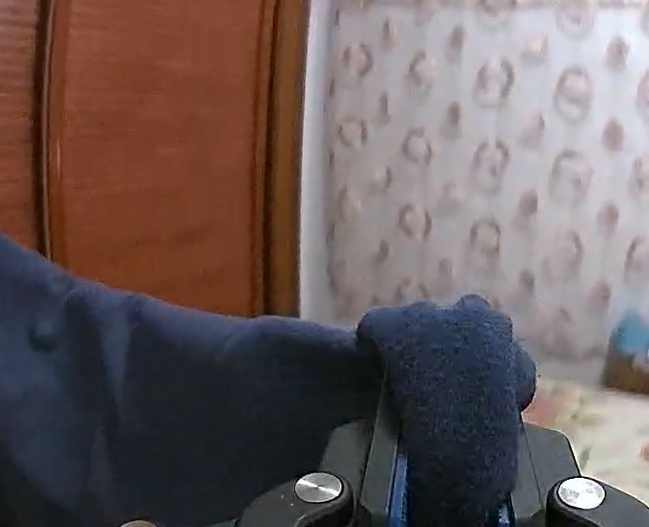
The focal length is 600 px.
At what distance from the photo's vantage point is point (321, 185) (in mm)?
2710

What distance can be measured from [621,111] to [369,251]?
4.034 ft

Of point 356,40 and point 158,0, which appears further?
point 356,40

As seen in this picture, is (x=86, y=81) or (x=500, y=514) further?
(x=86, y=81)

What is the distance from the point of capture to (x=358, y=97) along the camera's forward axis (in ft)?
8.299

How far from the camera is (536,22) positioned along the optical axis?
2.076 m

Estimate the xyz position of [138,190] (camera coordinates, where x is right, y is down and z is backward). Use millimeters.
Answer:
(-434, -160, -1326)

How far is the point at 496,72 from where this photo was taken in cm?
220.3

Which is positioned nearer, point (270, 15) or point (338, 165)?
point (270, 15)

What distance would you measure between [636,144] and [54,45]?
1941mm

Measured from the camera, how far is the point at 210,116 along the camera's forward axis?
1.487m

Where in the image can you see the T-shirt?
(94, 391)

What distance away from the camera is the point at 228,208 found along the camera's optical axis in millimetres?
1611

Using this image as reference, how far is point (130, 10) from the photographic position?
1.186m

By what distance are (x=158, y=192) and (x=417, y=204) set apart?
1.353 meters

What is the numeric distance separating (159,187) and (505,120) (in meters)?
1.438

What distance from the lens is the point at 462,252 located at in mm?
2407

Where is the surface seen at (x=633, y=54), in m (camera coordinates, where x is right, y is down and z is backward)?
(1.130, -0.782, -1.905)
